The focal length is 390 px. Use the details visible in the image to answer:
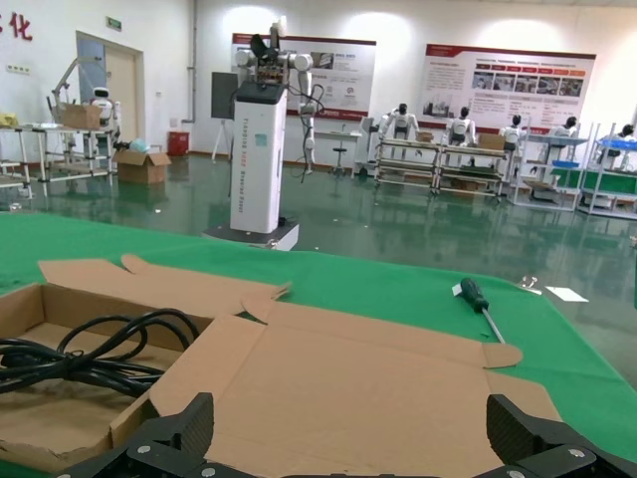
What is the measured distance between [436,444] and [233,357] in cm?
20.1

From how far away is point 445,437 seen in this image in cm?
32.3

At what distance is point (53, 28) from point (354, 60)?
13.508 ft

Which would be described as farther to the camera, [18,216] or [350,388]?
[18,216]

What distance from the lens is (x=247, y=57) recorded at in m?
2.512

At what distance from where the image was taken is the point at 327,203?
15.963ft

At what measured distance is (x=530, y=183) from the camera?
5.707m

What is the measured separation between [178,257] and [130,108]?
623.5 centimetres

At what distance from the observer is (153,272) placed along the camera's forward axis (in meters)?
0.666

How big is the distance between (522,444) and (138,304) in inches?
17.28

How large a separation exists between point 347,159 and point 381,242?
10.608ft

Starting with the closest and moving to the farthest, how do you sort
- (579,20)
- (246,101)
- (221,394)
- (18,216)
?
(221,394), (18,216), (246,101), (579,20)

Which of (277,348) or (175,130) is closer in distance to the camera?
(277,348)

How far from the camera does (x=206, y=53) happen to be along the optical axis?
657.8cm

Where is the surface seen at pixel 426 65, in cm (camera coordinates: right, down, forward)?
(167.2, -278.2, 612.5)

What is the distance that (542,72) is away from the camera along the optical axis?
5895 millimetres

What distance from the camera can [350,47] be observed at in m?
6.158

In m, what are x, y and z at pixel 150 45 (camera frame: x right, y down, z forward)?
(-2.653, -3.063, 6.034)

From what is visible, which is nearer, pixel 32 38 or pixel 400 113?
pixel 32 38

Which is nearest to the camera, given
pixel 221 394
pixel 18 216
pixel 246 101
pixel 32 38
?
pixel 221 394

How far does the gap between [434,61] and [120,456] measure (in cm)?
689.7

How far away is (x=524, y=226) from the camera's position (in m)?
4.642

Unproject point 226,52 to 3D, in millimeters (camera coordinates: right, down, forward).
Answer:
(-1573, -3159, 6474)
